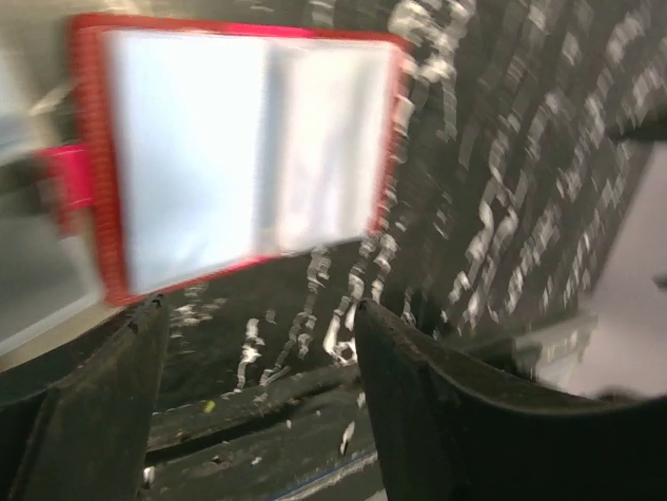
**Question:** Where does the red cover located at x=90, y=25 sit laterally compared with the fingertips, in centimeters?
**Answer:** 5.3 centimeters to the left

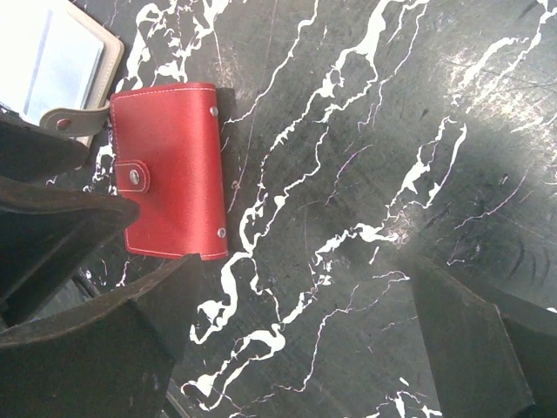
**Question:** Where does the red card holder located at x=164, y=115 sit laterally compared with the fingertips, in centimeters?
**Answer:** 8.2 centimeters to the left

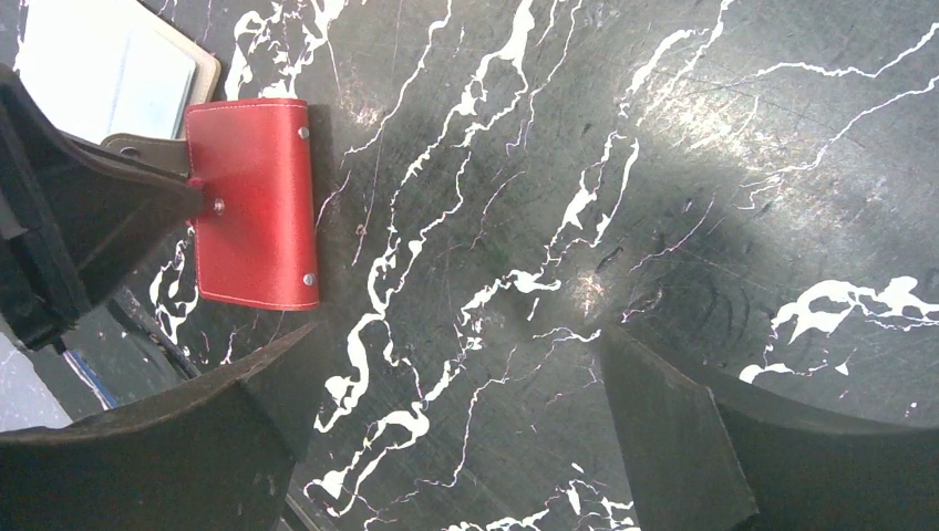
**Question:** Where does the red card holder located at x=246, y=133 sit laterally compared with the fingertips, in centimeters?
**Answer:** 10.5 centimeters to the left

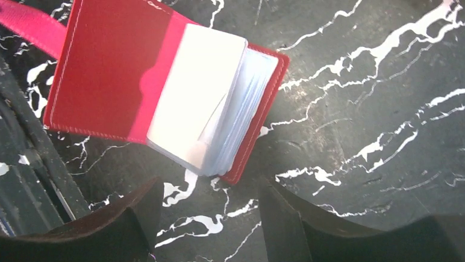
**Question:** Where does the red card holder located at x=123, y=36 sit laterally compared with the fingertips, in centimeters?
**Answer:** 5.4 centimeters to the left

